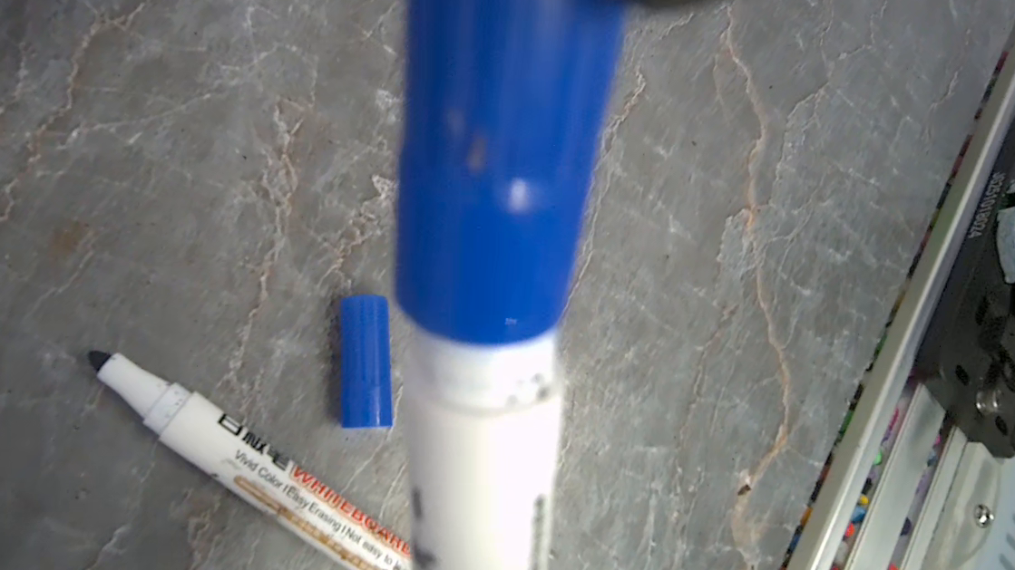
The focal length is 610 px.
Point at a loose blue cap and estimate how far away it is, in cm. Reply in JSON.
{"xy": [365, 362], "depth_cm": 16.5}
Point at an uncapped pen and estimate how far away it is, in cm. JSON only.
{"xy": [254, 467], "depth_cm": 15.0}
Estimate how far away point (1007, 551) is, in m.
0.292
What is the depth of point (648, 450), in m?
0.214
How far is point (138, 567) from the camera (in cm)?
15.0
